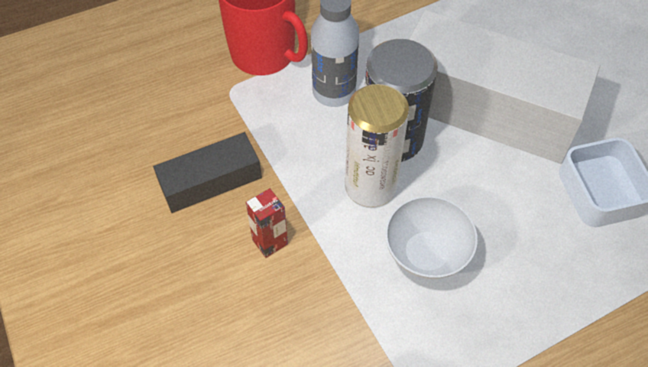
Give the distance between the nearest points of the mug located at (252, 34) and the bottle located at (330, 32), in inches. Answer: 0.3
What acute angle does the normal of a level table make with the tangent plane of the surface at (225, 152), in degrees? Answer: 90
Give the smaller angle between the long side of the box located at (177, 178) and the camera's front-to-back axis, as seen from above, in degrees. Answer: 65
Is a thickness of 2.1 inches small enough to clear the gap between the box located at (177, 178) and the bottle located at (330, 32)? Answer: yes
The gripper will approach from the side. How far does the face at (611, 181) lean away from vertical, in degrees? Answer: 90
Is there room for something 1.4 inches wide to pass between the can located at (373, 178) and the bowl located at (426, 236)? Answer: no
